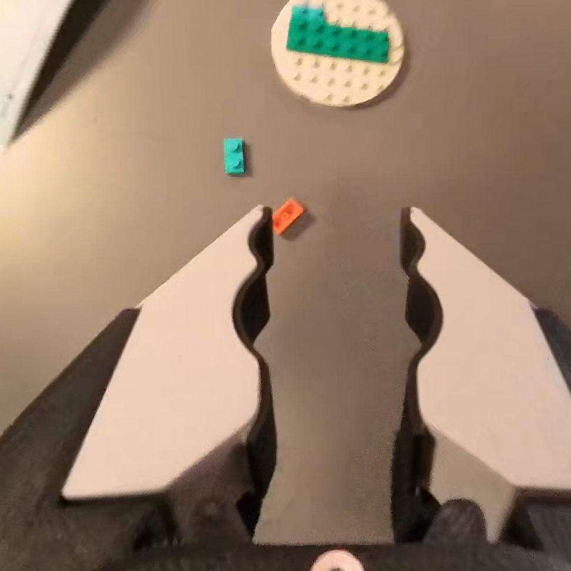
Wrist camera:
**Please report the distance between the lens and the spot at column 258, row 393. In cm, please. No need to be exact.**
8 centimeters

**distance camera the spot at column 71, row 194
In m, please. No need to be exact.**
0.22 meters

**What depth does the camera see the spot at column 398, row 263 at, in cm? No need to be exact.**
21 centimeters

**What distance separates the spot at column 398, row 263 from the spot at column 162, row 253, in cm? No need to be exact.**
10 centimeters

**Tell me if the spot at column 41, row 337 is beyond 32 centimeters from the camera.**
no

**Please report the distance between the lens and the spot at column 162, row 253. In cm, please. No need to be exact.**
21 centimeters

